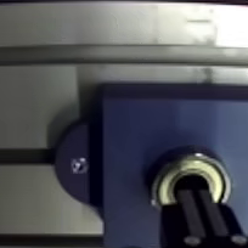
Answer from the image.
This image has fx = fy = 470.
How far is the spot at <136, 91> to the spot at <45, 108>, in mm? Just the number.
45
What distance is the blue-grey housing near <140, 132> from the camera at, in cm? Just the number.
19.3
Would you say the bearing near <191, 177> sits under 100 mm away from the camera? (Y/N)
N
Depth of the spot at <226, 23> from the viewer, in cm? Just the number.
20.3
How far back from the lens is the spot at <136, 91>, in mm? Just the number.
197
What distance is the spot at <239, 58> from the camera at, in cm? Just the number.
21.3
